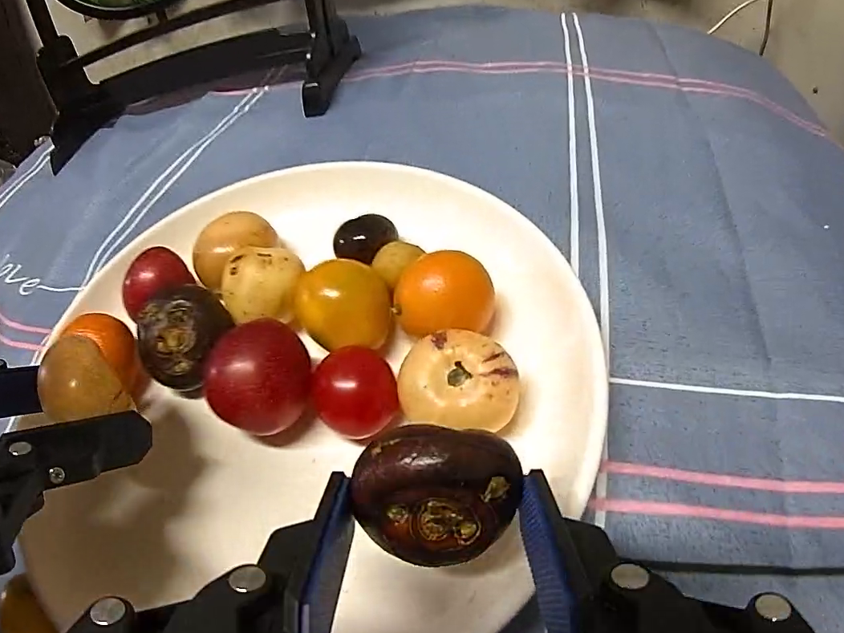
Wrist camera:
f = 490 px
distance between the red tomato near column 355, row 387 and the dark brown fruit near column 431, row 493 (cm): 6.8
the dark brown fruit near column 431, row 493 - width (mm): 39
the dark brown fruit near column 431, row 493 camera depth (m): 0.107
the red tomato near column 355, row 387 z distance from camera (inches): 6.5
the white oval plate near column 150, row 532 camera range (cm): 16.5
